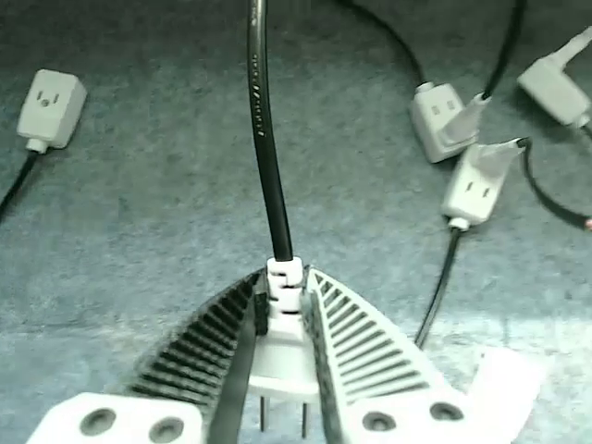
Operator: How long is the plug at (x=54, y=102) physically (m)? Answer in a sentence.
Robot: At full length, the plug at (x=54, y=102) measures close to 0.057 metres.
